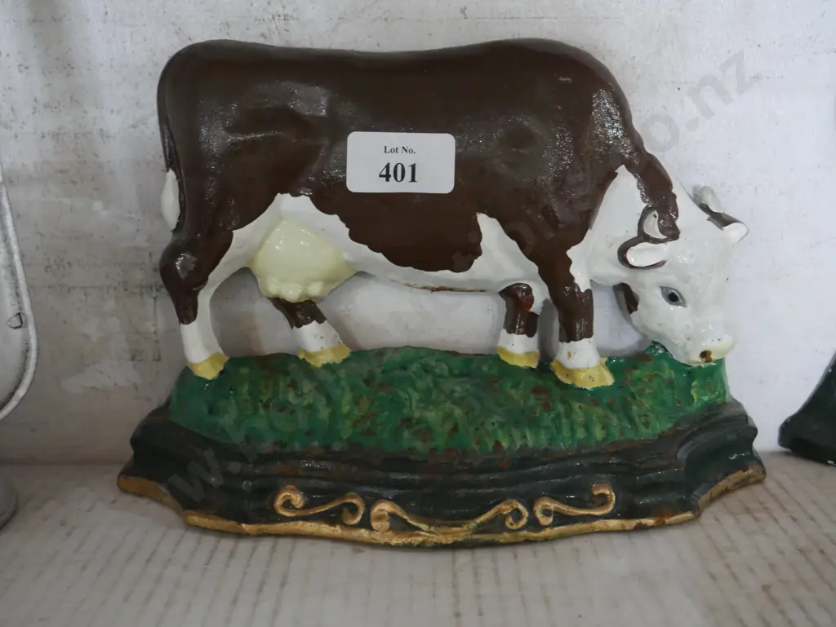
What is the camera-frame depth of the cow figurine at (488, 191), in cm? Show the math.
Opposite edges: (166, 223), (743, 223)
Physical size parallel to the image plane ≈ 21.4 cm
Size in the image = 743 − 166 = 577 px
Focal length ≈ 1060 px
Distance from the camera = focal length × physical size ÷ size in the image = 1060 × 21.4 ÷ 577 = 39.3 cm
